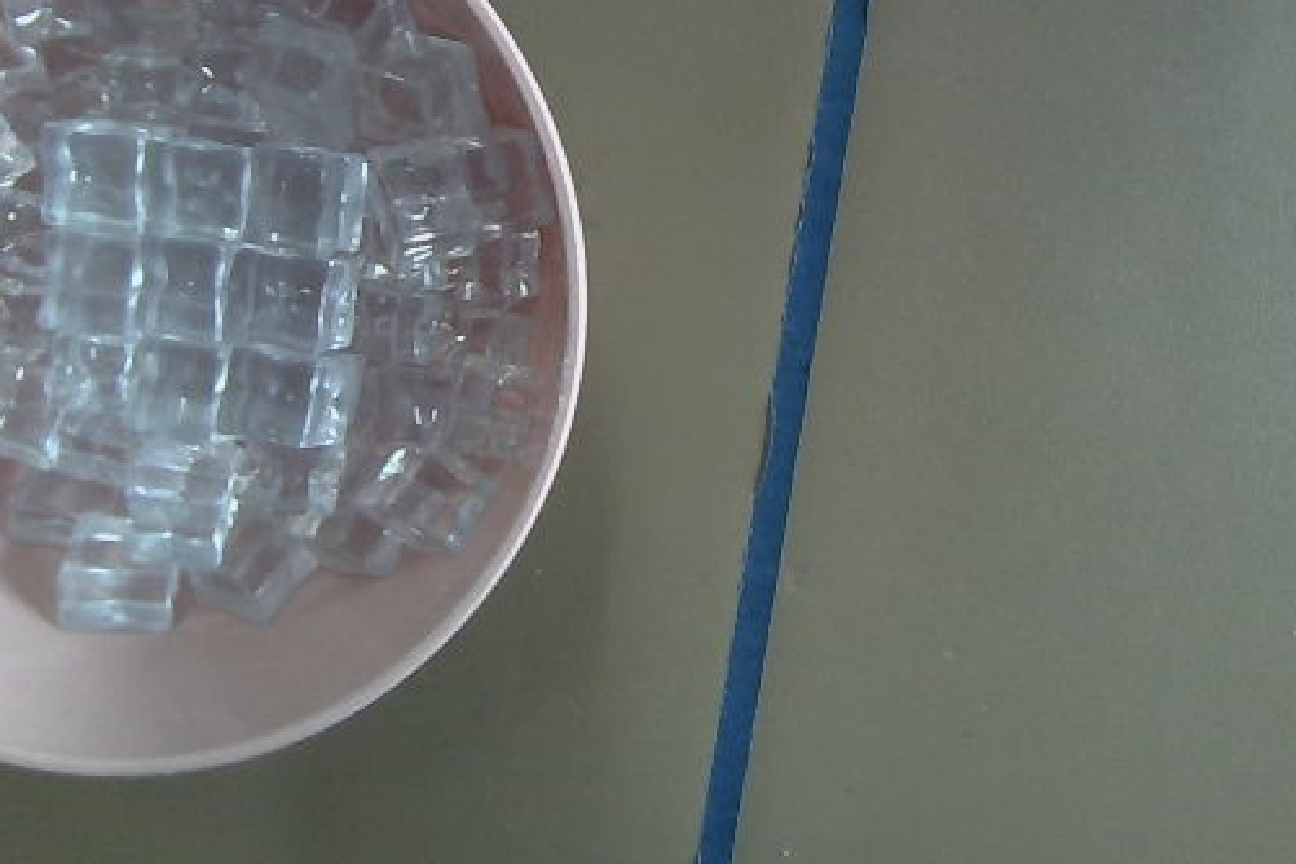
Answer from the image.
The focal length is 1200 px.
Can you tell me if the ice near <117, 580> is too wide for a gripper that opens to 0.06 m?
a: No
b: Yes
a: No
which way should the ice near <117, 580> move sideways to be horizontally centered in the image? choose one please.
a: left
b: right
b: right
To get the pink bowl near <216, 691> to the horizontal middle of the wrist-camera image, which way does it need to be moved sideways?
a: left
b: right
b: right
